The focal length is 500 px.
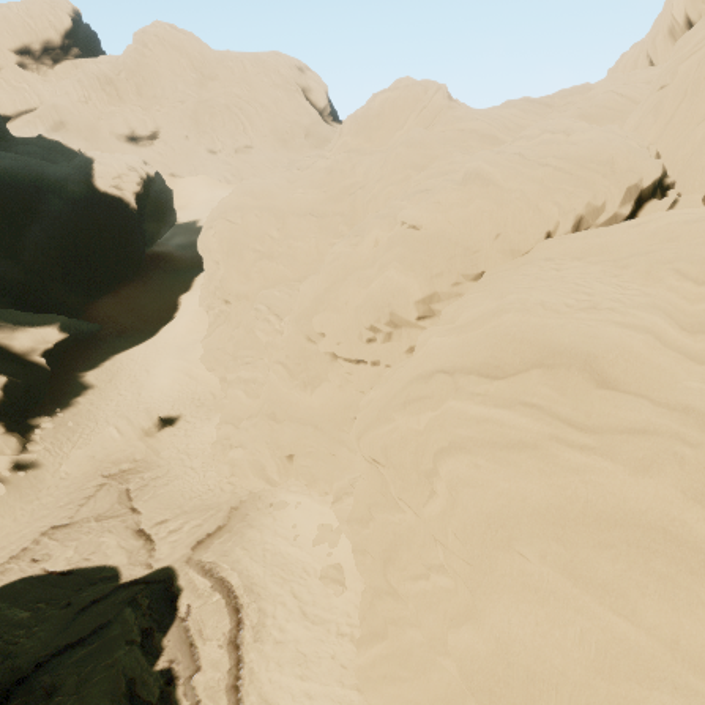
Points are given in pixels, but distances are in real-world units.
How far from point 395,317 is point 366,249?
4.24 m

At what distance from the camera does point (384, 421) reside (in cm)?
1230

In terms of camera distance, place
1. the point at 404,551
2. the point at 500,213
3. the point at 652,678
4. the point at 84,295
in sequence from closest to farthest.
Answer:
the point at 652,678 < the point at 404,551 < the point at 500,213 < the point at 84,295

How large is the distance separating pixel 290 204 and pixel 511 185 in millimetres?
17789

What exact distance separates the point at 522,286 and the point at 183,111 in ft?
277

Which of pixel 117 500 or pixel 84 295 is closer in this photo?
pixel 117 500

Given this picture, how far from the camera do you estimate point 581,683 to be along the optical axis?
7.67 meters

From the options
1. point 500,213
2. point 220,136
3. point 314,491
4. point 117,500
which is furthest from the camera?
point 220,136

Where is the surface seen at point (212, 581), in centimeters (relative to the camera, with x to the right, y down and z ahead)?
(-484, 799, 1813)

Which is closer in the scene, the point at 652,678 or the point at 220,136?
the point at 652,678

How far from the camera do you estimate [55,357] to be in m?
35.7

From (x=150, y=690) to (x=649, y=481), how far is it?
14878 millimetres

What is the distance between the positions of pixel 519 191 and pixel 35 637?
20741 mm

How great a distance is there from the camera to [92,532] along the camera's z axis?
2126cm

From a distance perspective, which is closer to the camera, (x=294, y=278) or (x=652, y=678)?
(x=652, y=678)

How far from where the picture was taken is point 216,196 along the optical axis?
3028 inches

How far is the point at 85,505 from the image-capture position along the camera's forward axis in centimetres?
2291

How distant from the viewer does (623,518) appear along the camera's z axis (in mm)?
7833

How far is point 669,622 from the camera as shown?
7.22 meters

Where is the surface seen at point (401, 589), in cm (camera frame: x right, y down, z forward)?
(129, 603, 1287)

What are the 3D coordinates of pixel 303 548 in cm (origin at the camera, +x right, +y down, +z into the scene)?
(-172, 714, 1871)

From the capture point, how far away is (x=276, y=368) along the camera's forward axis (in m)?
24.0

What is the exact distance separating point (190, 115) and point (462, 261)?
79263mm
